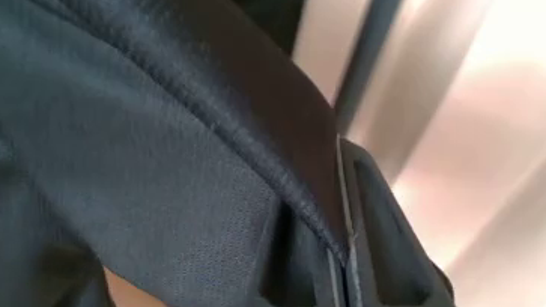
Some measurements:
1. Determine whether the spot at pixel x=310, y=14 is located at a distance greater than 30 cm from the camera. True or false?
True
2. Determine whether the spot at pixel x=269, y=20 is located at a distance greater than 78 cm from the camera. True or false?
False
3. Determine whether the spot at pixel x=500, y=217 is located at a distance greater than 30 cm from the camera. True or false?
True
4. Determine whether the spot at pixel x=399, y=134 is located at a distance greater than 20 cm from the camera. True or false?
True
